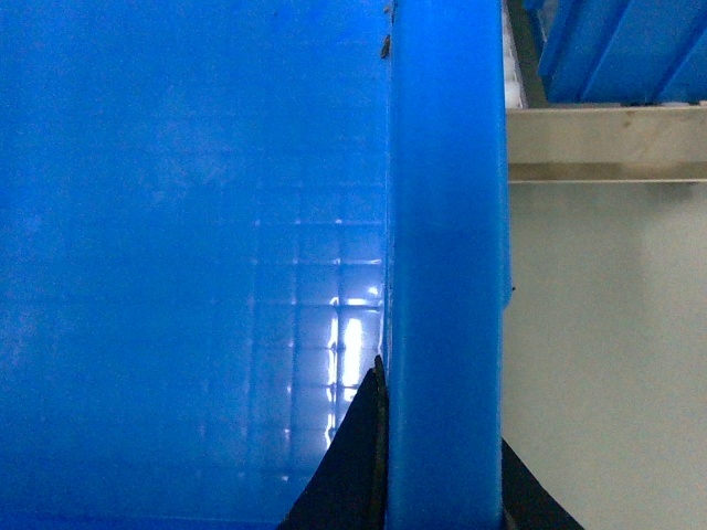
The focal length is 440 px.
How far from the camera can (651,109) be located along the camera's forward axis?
1.233 ft

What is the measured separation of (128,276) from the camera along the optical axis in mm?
235

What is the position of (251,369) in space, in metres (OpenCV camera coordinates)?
(-0.055, 0.048, 0.221)

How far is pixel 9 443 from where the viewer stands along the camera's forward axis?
225mm

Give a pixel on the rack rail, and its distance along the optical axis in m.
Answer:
(608, 142), 0.396 m

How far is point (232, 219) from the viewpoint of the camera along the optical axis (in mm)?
239

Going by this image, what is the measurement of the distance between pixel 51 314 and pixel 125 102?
0.414 ft

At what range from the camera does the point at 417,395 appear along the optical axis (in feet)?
0.216

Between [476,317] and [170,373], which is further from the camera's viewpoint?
[170,373]

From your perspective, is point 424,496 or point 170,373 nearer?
point 424,496

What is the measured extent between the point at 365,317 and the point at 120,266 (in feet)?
0.440

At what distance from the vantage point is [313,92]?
0.805 ft

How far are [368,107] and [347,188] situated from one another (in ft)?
0.158

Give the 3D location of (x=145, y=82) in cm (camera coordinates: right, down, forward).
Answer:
(-12.5, -11.1, 25.3)

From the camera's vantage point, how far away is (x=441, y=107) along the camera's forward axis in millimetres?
69

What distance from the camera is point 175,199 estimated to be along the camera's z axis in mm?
241

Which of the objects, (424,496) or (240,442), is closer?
(424,496)

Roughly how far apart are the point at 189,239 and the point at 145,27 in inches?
5.29
